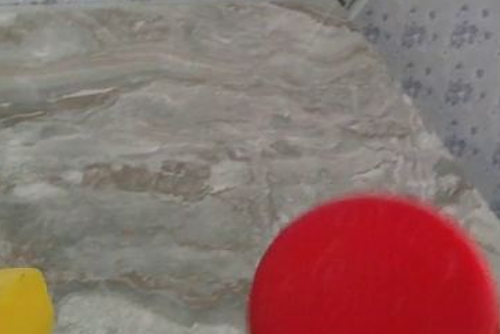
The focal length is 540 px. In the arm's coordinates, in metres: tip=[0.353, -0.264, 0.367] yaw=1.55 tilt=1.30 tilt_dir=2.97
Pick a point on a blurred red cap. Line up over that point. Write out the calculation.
Blurred red cap: pixel (375, 309)
Where the gripper would land: (313, 299)
Offset right in the picture ≈ -0.005 m, after correcting for the viewing angle (in raw pixels, the point is right of the landing spot)
Offset up in the picture ≈ -0.014 m
Picture right, in the arm's axes = (cos(yaw), sin(yaw)) = (cos(1.55), sin(1.55)) = (0.021, 1.000)
Picture up, in the arm's axes = (-sin(yaw), cos(yaw)) = (-1.000, 0.021)
Move = offset right * picture right + offset up * picture up = -0.005 * (0.021, 1.000) + (-0.014) * (-1.000, 0.021) = (0.014, -0.005) m
Goal = tip + move = (0.353, -0.264) + (0.014, -0.005) = (0.367, -0.269) m
Length of the move = sqrt(0.014^2 + (-0.005)^2) = 0.015 m
Lined up already (within 0.02 m)? 0.015 < 0.02, so yes
